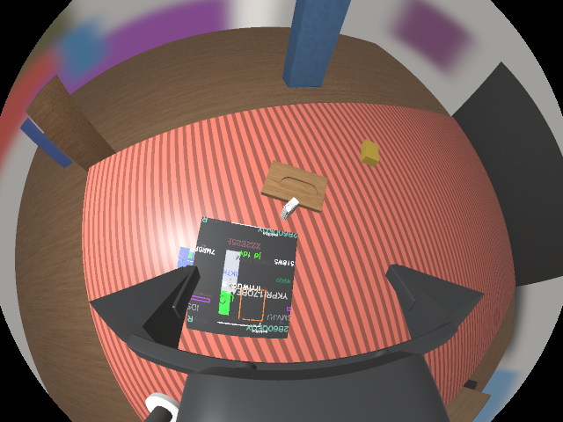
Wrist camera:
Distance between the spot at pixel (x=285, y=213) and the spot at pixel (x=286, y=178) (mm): 86
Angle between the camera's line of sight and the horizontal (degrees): 70
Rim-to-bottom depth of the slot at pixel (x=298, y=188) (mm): 5
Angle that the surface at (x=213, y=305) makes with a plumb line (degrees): 81
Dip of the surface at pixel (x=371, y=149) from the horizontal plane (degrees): 0
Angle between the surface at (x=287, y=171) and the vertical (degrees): 90
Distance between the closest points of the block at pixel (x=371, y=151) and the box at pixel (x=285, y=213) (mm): 219
